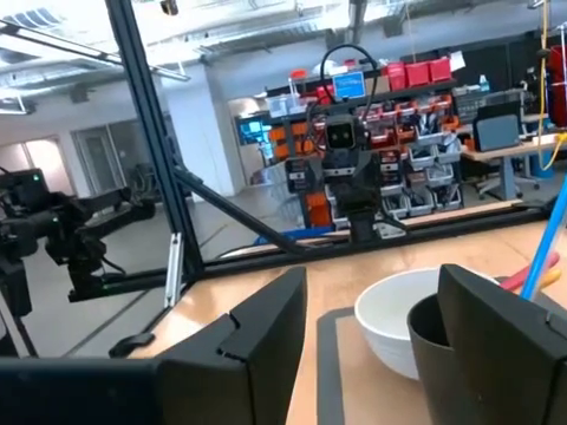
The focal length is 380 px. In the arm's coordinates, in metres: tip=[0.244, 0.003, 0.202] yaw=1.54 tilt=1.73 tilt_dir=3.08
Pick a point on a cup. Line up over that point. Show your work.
Cup: at (436, 368)
Going straight down, the gripper lands: below the image
Gap right in the image ~ 0.029 m
Gap up in the image ~ 0.095 m
Image right, in the arm's axes = (cos(yaw), sin(yaw)) = (cos(1.54), sin(1.54)) = (0.031, 1.000)
Image up, in the arm's axes = (-sin(yaw), cos(yaw)) = (-1.000, 0.031)
Move = gap right * image right + gap up * image up = 0.029 * (0.031, 1.000) + 0.095 * (-1.000, 0.031) = (-0.094, 0.032) m
New position = tip + move = (0.244, 0.003) + (-0.094, 0.032) = (0.150, 0.035) m
Distance to move = sqrt((-0.094)**2 + 0.032**2) = 0.099 m
Lined up before moving (within 0.02 m)? 0.099 >= 0.02, so no
